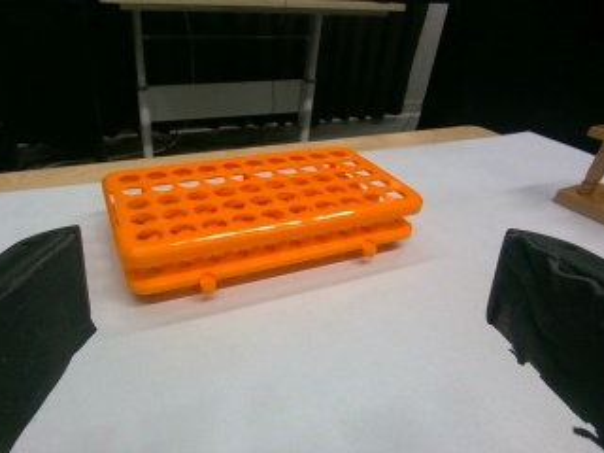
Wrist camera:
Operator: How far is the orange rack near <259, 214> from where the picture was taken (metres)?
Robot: 0.306 m
